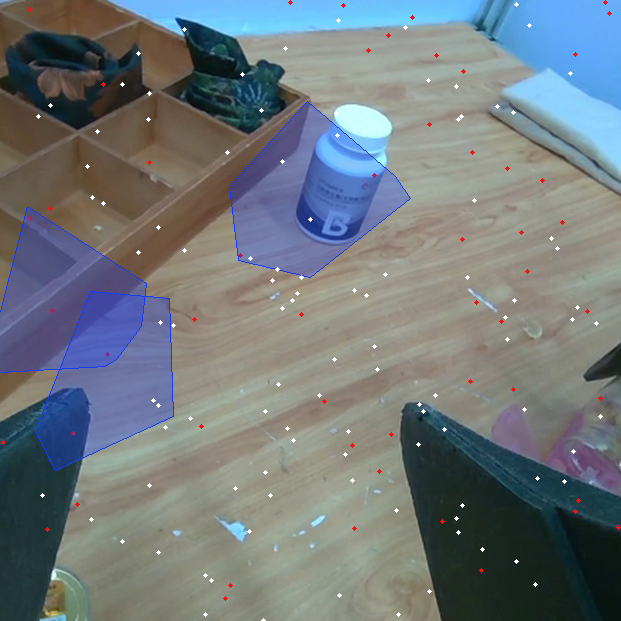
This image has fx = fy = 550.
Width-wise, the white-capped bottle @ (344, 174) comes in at 0.05 metres.
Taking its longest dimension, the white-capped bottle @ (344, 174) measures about 0.09 metres.
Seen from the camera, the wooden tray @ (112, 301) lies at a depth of 0.33 metres.
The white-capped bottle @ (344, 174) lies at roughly 0.36 metres from the camera.
